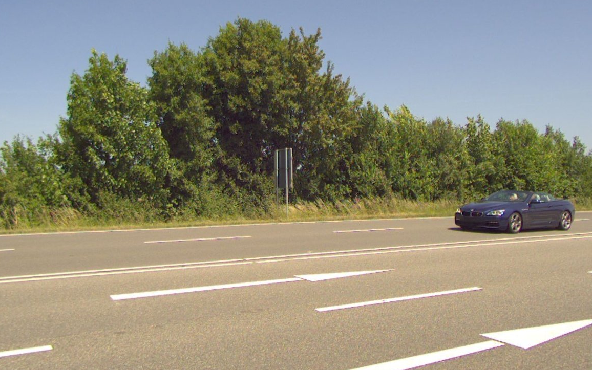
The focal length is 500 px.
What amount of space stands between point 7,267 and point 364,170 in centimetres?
2159

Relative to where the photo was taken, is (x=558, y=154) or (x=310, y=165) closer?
(x=310, y=165)

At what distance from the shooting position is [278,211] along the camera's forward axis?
68.8 feet

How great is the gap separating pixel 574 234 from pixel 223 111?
15374 millimetres

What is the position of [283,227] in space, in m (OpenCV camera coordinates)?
(-0.39, 1.28, 15.54)

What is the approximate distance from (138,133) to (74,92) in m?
3.45

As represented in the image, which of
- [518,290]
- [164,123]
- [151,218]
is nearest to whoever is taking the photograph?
[518,290]

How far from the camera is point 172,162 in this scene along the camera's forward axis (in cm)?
2304

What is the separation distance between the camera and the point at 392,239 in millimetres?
13132

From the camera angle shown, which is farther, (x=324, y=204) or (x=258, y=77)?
(x=324, y=204)

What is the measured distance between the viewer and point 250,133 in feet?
80.1

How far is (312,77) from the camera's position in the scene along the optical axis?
2435cm

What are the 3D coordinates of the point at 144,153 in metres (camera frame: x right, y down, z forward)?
(-6.51, -1.30, 21.08)

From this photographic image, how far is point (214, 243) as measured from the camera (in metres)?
11.7

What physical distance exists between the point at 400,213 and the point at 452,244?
11.4 meters

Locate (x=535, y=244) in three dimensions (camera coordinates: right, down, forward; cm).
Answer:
(571, 137, 1273)

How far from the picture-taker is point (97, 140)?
1991 cm

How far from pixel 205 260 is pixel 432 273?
157 inches

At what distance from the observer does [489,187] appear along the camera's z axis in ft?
109

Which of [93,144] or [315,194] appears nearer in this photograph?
[93,144]

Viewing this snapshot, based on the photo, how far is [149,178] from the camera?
21.0 meters

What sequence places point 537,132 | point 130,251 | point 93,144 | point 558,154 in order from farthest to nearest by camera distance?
point 537,132 → point 558,154 → point 93,144 → point 130,251

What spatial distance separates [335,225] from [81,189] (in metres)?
10.8
